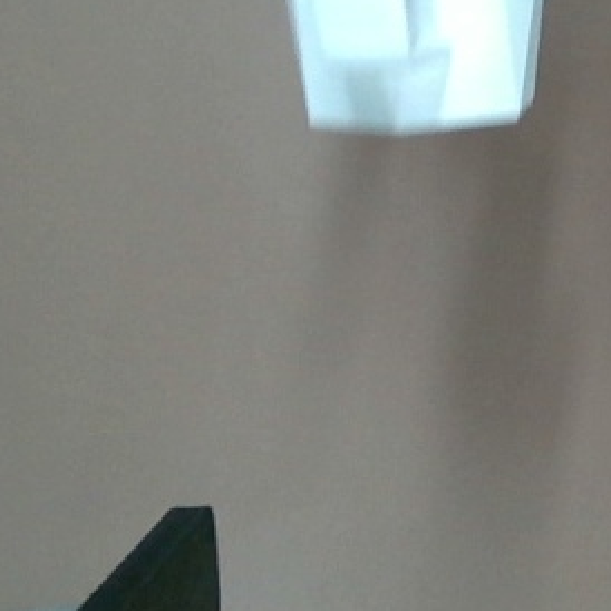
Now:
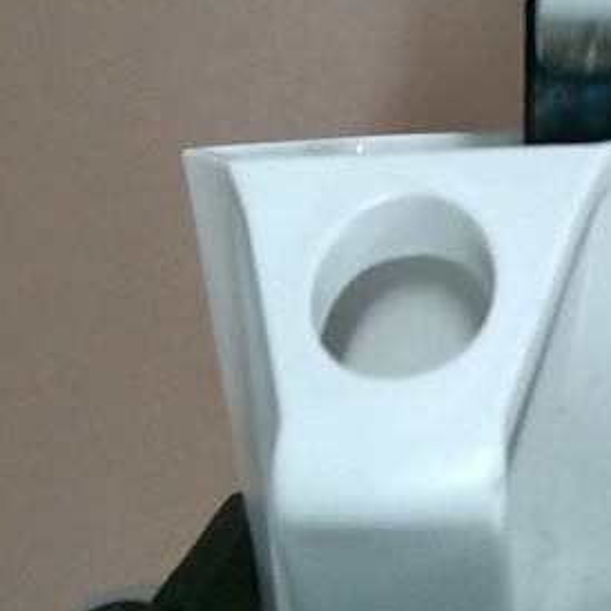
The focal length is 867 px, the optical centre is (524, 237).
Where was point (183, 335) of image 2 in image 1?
[266, 215]
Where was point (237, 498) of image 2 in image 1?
on the gripper
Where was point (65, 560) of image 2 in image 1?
[193, 411]
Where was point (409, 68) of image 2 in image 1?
out of view
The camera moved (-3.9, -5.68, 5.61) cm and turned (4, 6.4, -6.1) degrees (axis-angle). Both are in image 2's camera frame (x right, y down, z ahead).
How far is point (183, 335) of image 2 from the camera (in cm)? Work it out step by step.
Match in image 1: (266, 215)
Lens distortion: small
Without the rotation = (266, 215) rotated by (-4, -6.4, 6.1) degrees = (158, 242)
Disparity in y = 242 - 335 = -93 px
Pixels from centre = 242 - 237 = 5 px
Depth = (focal length * move down - pixels from centre * move ahead) / disparity = (867 * (-5.68) - 5 * 5.61) / (-93) = (-4924.56 - 28.05) / (-93) = -4952.61 / (-93) = 53.3 cm
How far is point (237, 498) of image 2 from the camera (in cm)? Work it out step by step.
Match in image 1: it moves with the camera, so can't triangulate
Estimated depth: about 14.8 cm
